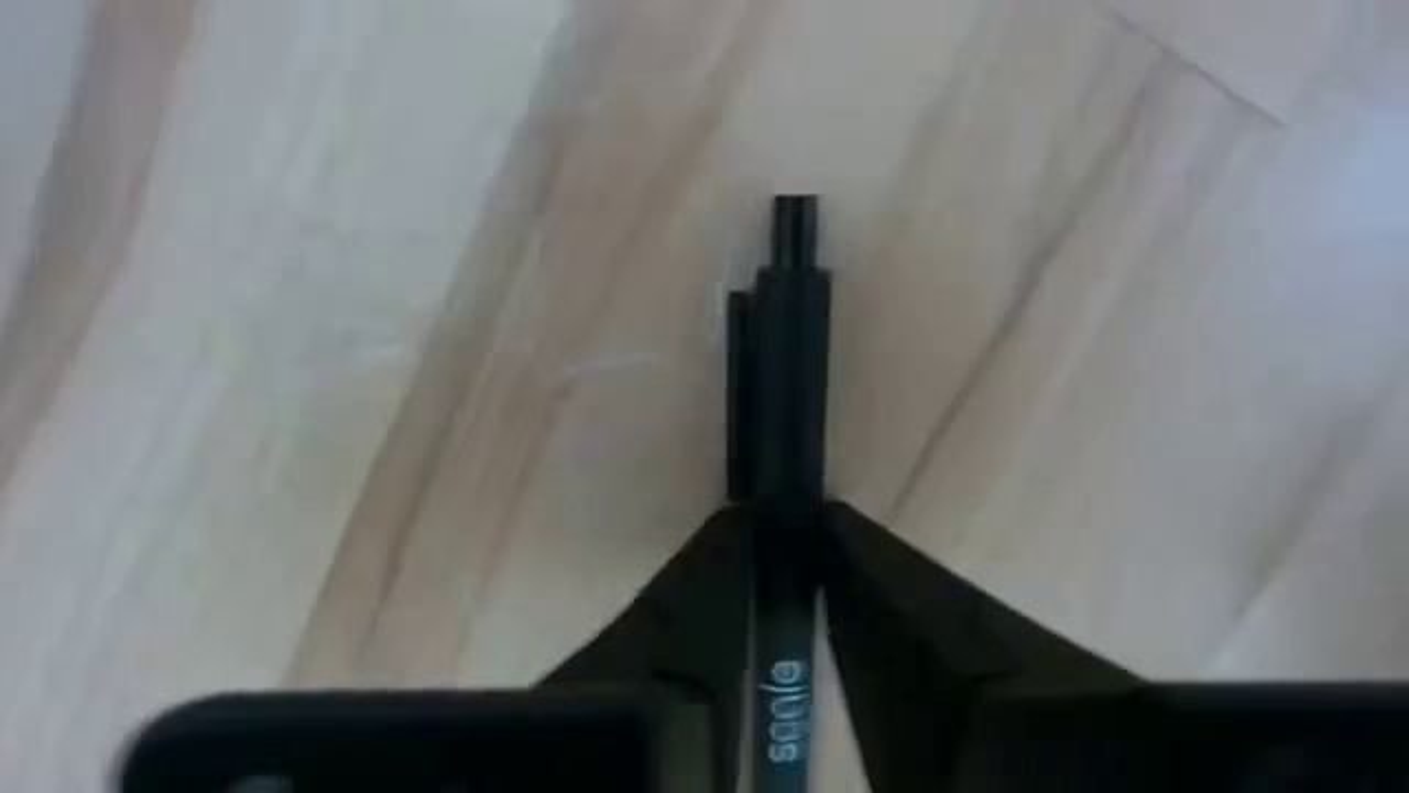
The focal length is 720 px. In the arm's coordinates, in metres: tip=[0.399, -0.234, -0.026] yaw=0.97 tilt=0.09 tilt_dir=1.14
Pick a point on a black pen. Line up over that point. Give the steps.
Black pen: pixel (787, 375)
Where the gripper would land: (776, 528)
Offset right in the image: about -0.003 m
Offset up in the image: about 0.032 m
Image right, in the arm's axes = (cos(yaw), sin(yaw)) = (cos(0.97), sin(0.97)) = (0.565, 0.825)
Image up, in the arm's axes = (-sin(yaw), cos(yaw)) = (-0.825, 0.565)
Move = offset right * image right + offset up * image up = -0.003 * (0.565, 0.825) + 0.032 * (-0.825, 0.565) = (-0.028, 0.016) m
New position = tip + move = (0.399, -0.234) + (-0.028, 0.016) = (0.371, -0.218) m
Distance to move = sqrt((-0.028)^2 + 0.016^2) = 0.032 m
Lined up already (within 0.02 m)? 0.032 >= 0.02, so no
